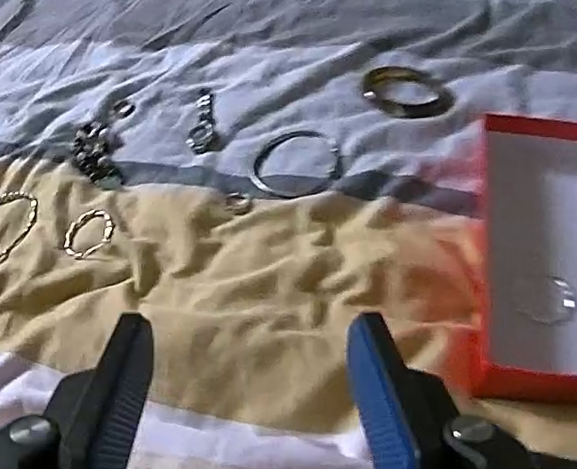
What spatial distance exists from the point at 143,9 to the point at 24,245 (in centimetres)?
37.7

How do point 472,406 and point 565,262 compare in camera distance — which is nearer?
point 472,406

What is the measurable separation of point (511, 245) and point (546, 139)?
3.79 inches

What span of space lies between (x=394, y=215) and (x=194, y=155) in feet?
0.564

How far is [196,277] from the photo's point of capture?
13.66 inches

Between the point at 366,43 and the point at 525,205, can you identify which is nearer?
the point at 525,205

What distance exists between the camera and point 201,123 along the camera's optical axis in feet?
1.503

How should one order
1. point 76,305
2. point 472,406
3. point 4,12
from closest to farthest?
point 472,406
point 76,305
point 4,12

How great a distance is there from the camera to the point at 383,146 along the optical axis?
414 mm

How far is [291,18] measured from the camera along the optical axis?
566 millimetres

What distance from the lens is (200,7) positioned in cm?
60.7

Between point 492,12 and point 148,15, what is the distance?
40.7 centimetres

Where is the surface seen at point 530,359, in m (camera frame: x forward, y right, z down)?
(0.293, 0.142, 0.075)

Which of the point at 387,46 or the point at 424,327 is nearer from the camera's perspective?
the point at 424,327

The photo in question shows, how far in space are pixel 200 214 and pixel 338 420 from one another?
0.176m

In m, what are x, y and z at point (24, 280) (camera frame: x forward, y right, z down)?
(0.349, -0.183, 0.035)

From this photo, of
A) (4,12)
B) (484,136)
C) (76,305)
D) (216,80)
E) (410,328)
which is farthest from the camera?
(4,12)

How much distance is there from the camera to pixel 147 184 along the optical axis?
41.5 cm

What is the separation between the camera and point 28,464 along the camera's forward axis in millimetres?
69

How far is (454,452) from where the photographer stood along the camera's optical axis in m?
0.079

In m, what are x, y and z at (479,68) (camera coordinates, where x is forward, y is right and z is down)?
(0.480, 0.184, -0.153)

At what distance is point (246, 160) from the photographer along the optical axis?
0.423 m

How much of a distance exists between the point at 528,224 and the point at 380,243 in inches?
4.37
